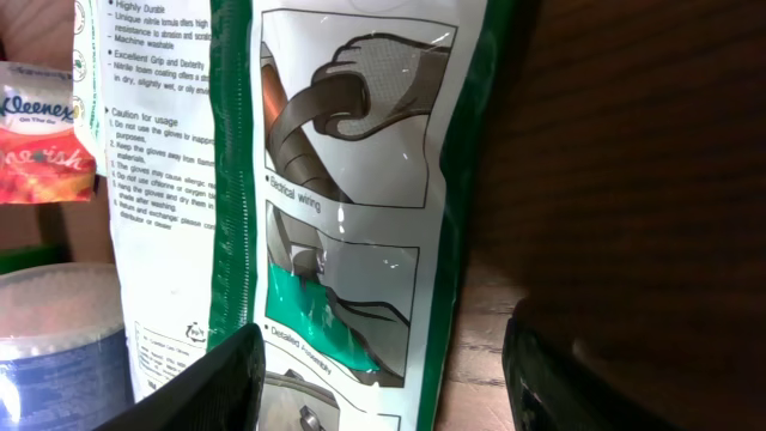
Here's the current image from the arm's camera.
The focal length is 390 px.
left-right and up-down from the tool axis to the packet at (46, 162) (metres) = left by 0.175, up by 0.012
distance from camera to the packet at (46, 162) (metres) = 0.201
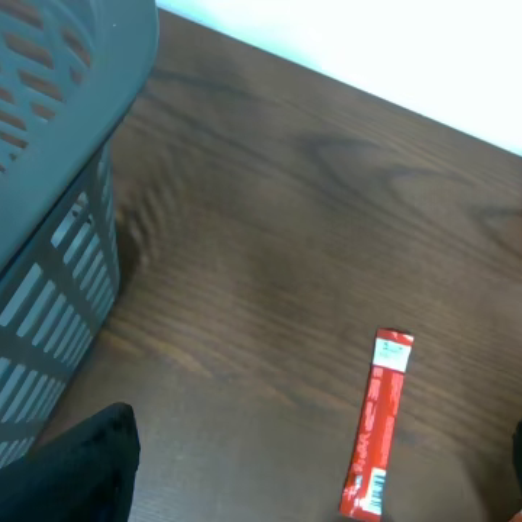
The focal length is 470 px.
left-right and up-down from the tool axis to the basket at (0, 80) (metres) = left by 0.173, up by 0.050
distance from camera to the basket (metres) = 0.247
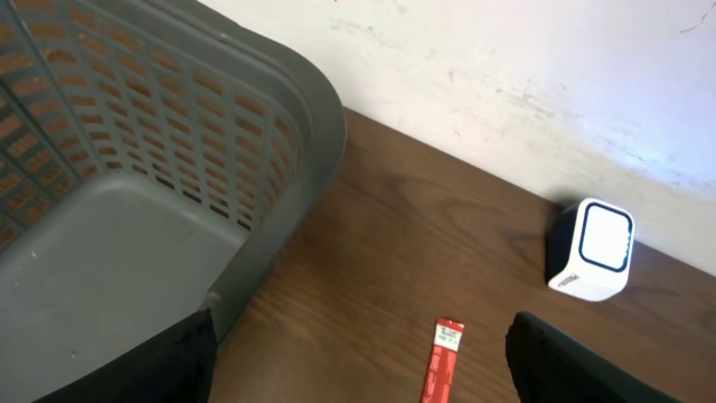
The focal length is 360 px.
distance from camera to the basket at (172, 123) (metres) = 0.324
